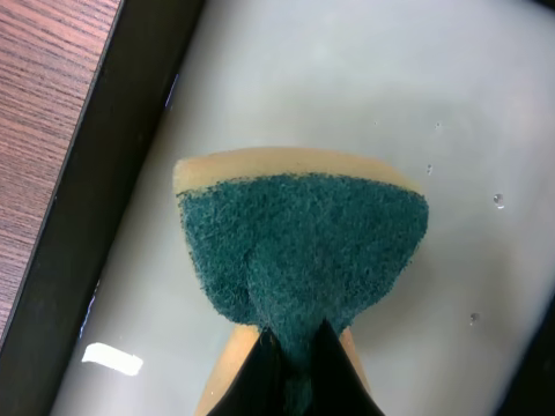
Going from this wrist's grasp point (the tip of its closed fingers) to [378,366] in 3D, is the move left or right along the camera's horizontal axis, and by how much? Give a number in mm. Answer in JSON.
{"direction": "right", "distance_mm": 37}

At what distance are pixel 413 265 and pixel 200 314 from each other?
8.7 cm

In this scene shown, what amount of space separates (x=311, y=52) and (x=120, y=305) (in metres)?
0.121

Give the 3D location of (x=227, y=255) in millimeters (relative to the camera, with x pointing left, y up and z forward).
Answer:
(12, -11, 88)

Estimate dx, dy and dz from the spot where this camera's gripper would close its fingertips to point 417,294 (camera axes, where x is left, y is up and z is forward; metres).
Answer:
(-0.052, -0.001, 0.054)

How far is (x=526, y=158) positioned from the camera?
14.2 centimetres

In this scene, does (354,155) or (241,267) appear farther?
(354,155)

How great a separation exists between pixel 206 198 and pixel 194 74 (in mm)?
71

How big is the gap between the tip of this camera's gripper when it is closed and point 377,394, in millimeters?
83

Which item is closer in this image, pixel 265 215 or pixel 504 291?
pixel 265 215

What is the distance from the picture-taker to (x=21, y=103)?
143mm

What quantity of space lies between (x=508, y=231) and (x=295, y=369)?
113mm

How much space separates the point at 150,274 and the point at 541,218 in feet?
0.516

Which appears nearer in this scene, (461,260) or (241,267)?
(241,267)

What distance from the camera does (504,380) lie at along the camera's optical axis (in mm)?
152

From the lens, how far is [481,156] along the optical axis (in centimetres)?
14.2

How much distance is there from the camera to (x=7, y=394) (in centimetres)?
11.8

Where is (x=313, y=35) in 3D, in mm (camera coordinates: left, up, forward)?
(-14, 64, 137)

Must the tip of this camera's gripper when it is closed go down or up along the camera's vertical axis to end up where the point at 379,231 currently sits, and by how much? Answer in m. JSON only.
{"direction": "up", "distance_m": 0.028}

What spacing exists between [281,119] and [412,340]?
0.104 m

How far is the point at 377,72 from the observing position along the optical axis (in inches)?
5.46

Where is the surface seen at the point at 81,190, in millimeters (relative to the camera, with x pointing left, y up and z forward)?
(56, 5, 111)

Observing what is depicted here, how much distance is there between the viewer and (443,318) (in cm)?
15.0

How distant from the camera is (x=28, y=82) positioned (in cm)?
14.2

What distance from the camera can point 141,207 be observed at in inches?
5.66
